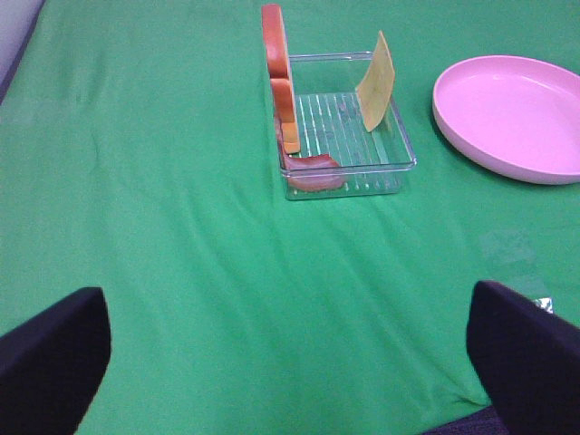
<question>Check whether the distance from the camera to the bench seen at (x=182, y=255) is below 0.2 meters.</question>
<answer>Nope</answer>
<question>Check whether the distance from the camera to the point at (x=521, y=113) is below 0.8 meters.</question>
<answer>Yep</answer>
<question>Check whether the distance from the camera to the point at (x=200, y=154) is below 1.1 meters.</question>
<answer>Yep</answer>
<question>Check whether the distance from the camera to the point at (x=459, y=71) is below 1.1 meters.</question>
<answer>Yep</answer>
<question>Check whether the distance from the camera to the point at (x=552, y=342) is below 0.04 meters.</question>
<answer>Nope</answer>
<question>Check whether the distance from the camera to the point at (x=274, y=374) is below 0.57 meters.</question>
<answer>Yep</answer>
